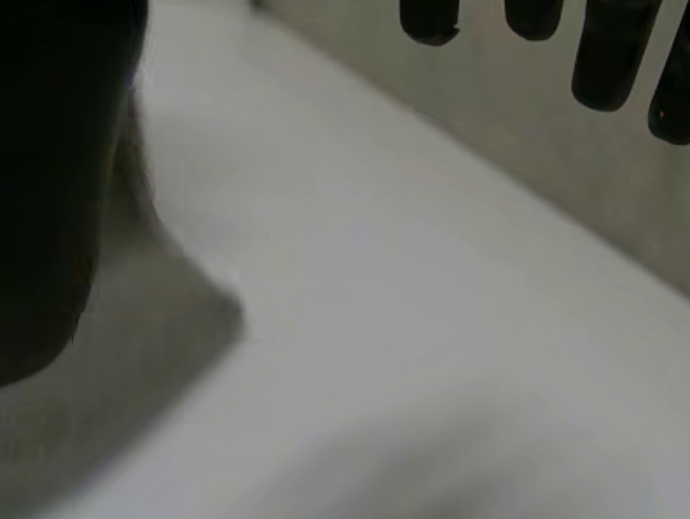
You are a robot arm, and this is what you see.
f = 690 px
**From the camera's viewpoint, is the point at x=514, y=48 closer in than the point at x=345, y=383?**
No

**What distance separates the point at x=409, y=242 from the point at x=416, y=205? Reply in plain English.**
Looks like 64 millimetres.

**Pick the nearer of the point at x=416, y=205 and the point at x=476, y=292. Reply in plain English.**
The point at x=476, y=292.

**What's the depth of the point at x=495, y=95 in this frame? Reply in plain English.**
695 millimetres from the camera.

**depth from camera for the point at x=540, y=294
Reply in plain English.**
That's 483 millimetres.

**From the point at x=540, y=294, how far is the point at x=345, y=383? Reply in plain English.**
The distance is about 199 millimetres.

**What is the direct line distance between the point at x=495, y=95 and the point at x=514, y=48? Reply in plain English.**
That's roughly 49 millimetres.

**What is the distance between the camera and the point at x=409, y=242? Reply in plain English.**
485 millimetres.

